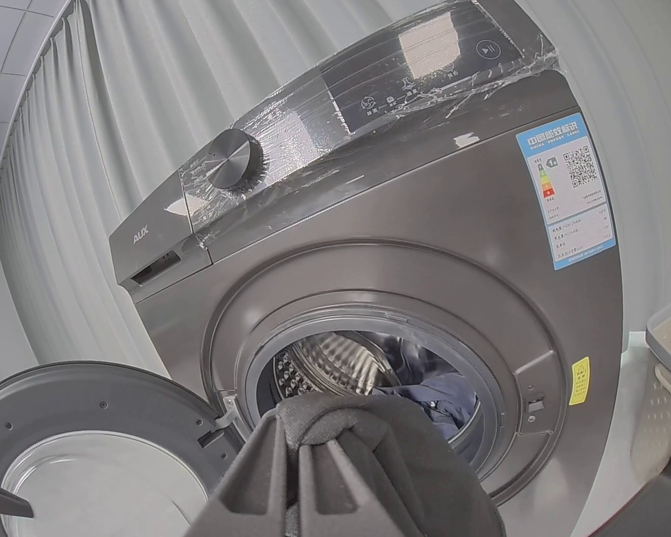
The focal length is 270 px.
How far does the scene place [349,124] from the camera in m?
0.195

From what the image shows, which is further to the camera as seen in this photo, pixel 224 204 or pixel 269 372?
pixel 269 372

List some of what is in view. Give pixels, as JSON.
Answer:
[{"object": "grey cloth", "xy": [430, 492]}]

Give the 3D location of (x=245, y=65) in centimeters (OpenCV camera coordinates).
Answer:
(-26.1, -65.7, 69.2)

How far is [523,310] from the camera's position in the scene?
210 mm

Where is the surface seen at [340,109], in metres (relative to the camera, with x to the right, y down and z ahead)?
(0.008, -0.128, 0.197)

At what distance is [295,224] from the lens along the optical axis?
0.235 meters

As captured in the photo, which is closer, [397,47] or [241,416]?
[397,47]

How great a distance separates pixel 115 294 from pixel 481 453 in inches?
59.19

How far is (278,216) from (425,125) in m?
0.144

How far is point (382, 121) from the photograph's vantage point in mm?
187

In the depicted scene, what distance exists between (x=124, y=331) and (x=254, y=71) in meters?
1.344

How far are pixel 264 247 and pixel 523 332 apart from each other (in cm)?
25.4

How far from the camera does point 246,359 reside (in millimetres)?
308

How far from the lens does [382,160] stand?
20.2cm

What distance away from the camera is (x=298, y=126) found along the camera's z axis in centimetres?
20.9

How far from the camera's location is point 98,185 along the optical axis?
93.5 centimetres

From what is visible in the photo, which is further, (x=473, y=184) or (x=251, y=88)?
(x=251, y=88)
